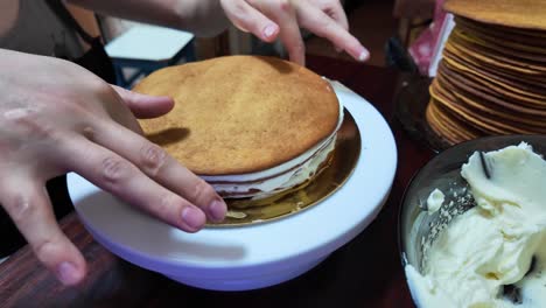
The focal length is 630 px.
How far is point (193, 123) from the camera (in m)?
0.518
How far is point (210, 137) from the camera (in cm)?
50.0
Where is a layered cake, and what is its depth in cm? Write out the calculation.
Position in the image: (246, 121)
Opposite edges: (134, 89), (335, 138)
Size in the image = sqrt((335 - 134)^2 + (138 - 89)^2) = 207 px
True size ≈ 17.0 cm
Distance = focal length * true size / size in the image = 630 * 17.0 / 207 = 51.7 cm
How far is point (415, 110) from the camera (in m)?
0.690
